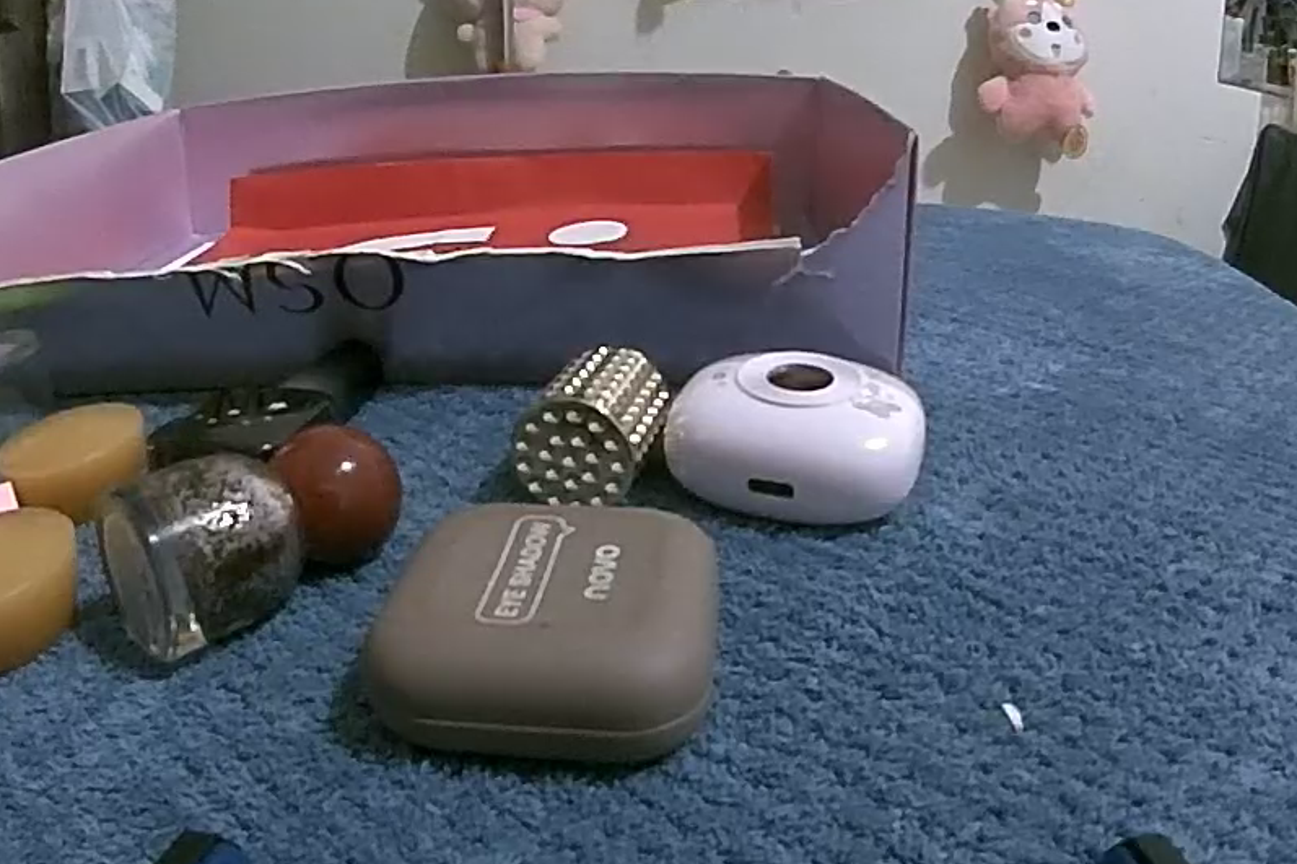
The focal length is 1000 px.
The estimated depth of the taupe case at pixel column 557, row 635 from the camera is 5 inches.
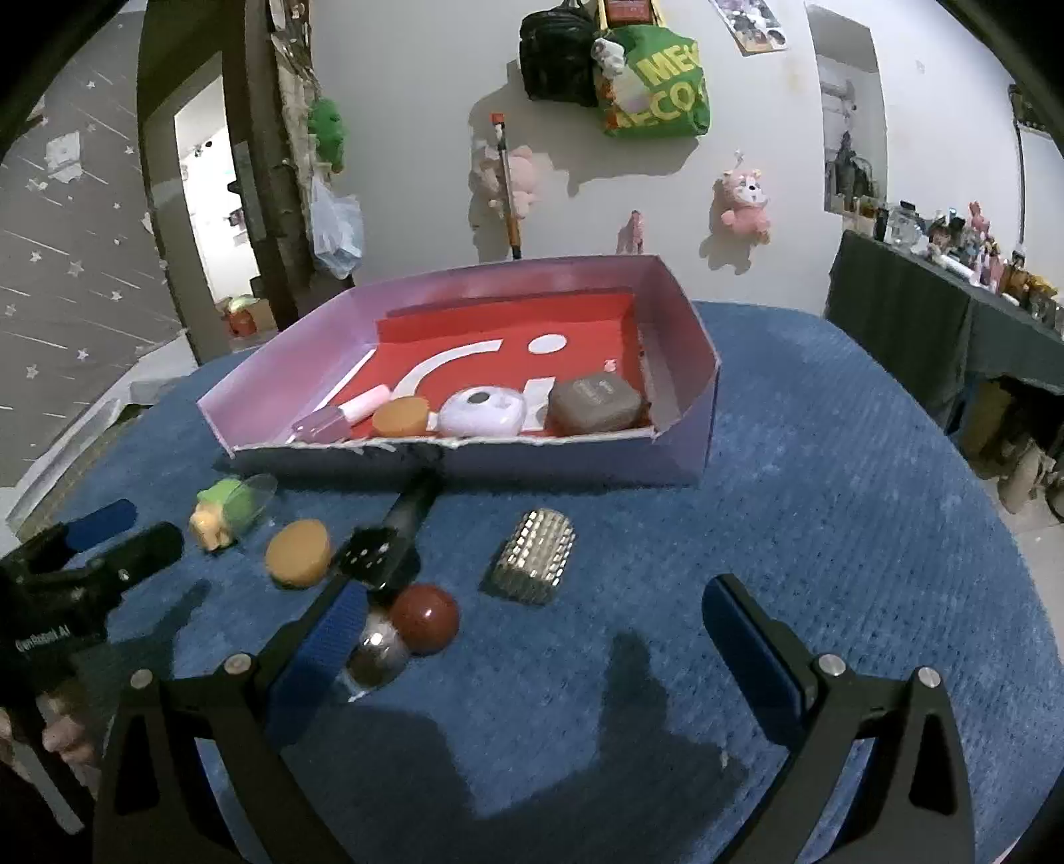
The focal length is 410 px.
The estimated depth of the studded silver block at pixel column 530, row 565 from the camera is 6 inches.
